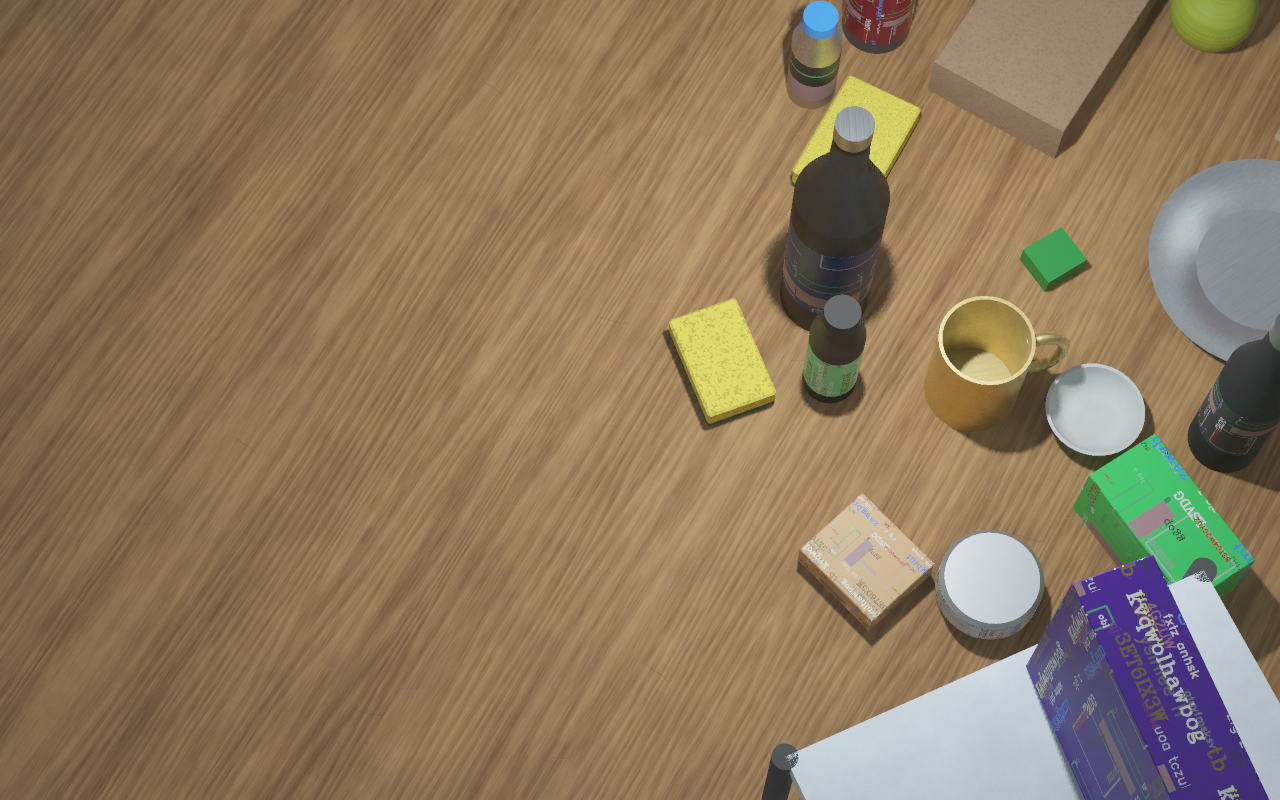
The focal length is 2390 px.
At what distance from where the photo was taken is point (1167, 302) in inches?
80.12

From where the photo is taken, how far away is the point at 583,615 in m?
1.942

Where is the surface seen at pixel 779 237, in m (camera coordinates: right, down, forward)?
(0.121, -0.141, 2.073)

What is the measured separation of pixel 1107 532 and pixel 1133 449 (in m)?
0.073

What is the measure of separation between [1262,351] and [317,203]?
0.812 m

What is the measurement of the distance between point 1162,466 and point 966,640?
211mm

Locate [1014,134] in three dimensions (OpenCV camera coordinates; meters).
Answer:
(0.331, -0.234, 2.107)

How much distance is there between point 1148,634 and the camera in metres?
1.466

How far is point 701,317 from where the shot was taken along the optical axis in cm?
201.7

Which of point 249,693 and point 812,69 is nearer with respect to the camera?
point 249,693

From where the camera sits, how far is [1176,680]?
1455 mm

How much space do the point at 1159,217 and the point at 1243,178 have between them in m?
0.087

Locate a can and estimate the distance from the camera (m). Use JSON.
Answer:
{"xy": [989, 584], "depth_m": 1.917}

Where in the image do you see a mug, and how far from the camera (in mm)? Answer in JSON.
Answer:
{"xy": [984, 354], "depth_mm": 2028}

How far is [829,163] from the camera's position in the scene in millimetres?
1823

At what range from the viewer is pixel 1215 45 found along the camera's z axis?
2106 millimetres

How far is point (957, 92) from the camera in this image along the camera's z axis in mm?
2104

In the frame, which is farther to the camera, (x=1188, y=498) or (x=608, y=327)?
(x=608, y=327)
